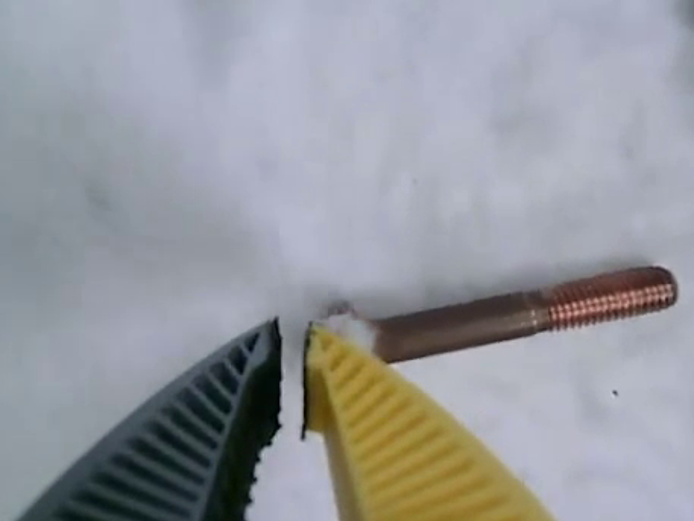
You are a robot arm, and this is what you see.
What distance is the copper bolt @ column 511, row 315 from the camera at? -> ~142 millimeters
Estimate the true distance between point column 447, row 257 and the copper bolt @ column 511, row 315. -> ~17 millimeters
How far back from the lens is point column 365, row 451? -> ~100 millimeters
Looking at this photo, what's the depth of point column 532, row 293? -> ~145 millimeters
